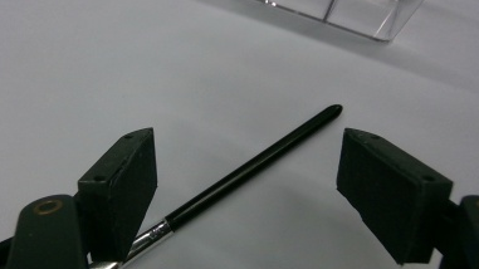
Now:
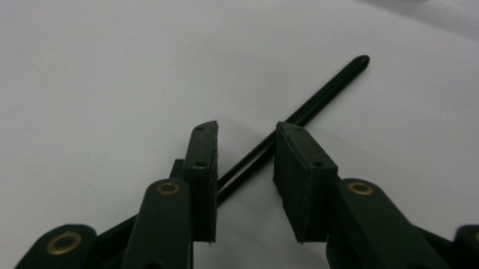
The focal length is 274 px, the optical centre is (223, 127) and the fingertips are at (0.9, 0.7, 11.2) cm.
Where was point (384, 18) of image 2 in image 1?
[351, 60]
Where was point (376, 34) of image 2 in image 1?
[345, 75]
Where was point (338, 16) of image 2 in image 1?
[312, 60]
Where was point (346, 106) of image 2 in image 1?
[318, 146]
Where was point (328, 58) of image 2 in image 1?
[303, 100]
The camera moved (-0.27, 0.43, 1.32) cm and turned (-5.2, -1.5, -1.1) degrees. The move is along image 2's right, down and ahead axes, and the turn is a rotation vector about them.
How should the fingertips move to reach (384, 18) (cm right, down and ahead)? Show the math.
In image 1: (351, 60)
Lens distortion: small
Without the rotation = (351, 60) rotated by (5.2, 1.5, 1.1) degrees = (365, 35)
Parallax in x = 365 − 384 = -19 px
Pixels from centre = 365 − 223 = 142 px
Depth = (focal length × move right − pixels from centre × move ahead) ÷ parallax = (274 × (-0.27) − 142 × 1.32) ÷ (-19) = (-73.98 − 187.44) ÷ (-19) = -261.42 ÷ (-19) = 13.8 cm
Right of the camera = (x − centre x) × depth ÷ focal length = (384 − 223) × 13.8 ÷ 274 = 8.1 cm
Down from the camera = (y − centre y) × depth ÷ focal length = (18 − 127) × 13.8 ÷ 274 = -5.5 cm
Offset = (right, down, depth) − fingertips = (8.1, -5.5, 13.8) − (0.9, 0.7, 11.2) = (7.2, -6.2, 2.6) cm
Is that point where the fingertips would close? no
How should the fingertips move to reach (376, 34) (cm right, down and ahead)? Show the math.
In image 1: (345, 75)
Lens distortion: small
Without the rotation = (345, 75) rotated by (5.2, 1.5, 1.1) degrees = (358, 50)
Parallax in x = 358 − 376 = -18 px
Pixels from centre = 358 − 223 = 135 px
Depth = (focal length × move right − pixels from centre × move ahead) ÷ parallax = (274 × (-0.27) − 135 × 1.32) ÷ (-18) = (-73.98 − 178.2) ÷ (-18) = -252.18 ÷ (-18) = 14.0 cm
Right of the camera = (x − centre x) × depth ÷ focal length = (376 − 223) × 14.0 ÷ 274 = 7.8 cm
Down from the camera = (y − centre y) × depth ÷ focal length = (34 − 127) × 14.0 ÷ 274 = -4.8 cm
Offset = (right, down, depth) − fingertips = (7.8, -4.8, 14.0) − (0.9, 0.7, 11.2) = (6.9, -5.5, 2.8) cm
Is that point where the fingertips would close? no
